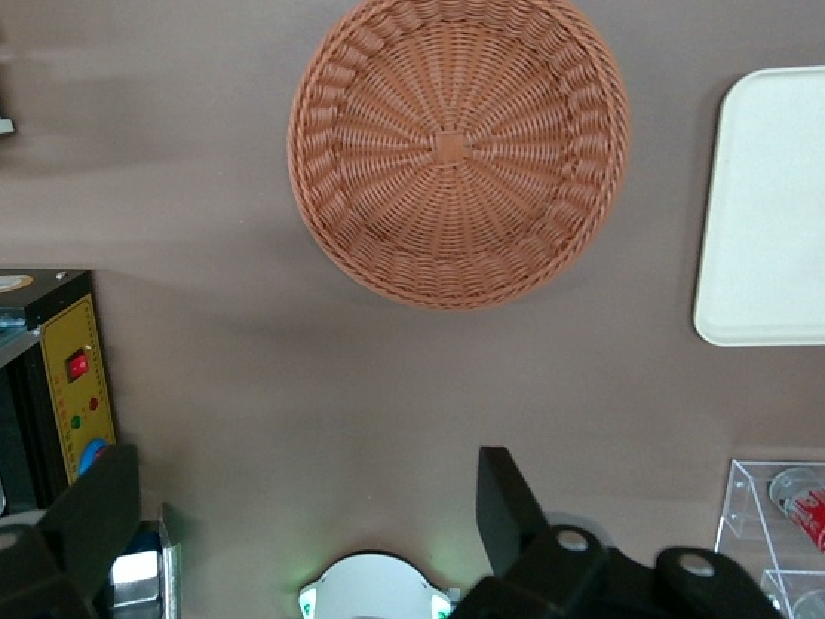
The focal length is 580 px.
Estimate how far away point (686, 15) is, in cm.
50.1
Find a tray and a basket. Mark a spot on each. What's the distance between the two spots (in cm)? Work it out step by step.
Tray: pixel (761, 284), depth ~ 56.4 cm
Basket: pixel (459, 128), depth ~ 53.6 cm
Offset in the image plane ~ 33.8 cm
Depth offset = 56.4 - 53.6 = 2.8 cm
Total distance = sqrt(offset in the image plane**2 + depth offset**2) = sqrt(33.8**2 + 2.8**2) = 33.9 cm
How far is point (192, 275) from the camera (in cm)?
61.3
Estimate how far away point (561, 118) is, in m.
0.520
